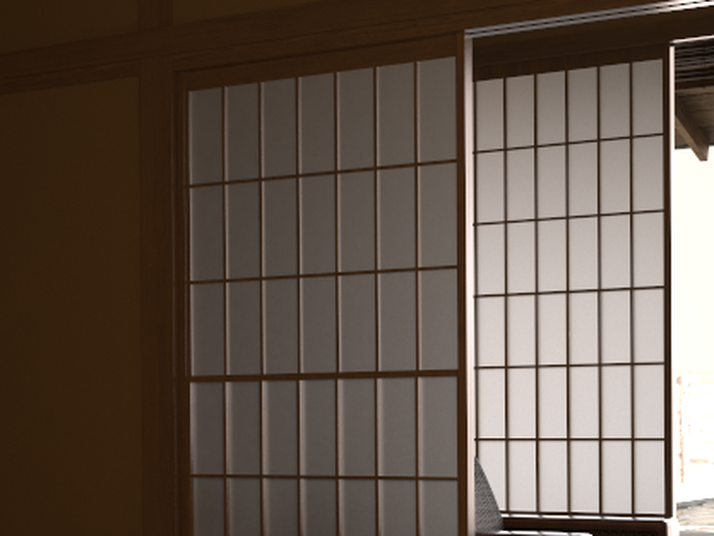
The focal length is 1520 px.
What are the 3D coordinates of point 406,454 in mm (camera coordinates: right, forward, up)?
(256, 7831, -967)

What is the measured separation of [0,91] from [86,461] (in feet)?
4.09

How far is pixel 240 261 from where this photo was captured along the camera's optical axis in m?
8.44

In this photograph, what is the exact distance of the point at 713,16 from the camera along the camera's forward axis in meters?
5.63

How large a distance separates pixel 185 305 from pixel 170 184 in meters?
0.37

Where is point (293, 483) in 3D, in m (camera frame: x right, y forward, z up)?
(-0.33, 7.77, -1.11)

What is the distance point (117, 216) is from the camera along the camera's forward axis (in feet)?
15.9

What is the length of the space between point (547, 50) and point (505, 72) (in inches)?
8.0

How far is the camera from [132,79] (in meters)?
4.86

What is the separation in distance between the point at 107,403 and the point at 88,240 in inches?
20.4

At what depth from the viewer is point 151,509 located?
4.69 metres

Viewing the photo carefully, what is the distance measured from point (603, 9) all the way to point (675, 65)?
1.82 m

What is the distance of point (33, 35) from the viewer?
509 centimetres

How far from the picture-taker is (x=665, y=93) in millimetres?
5715

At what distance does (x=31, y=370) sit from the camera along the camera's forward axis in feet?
16.4

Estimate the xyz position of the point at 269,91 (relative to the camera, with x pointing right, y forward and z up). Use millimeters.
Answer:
(-467, 8513, 949)

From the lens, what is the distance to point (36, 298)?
5004 mm
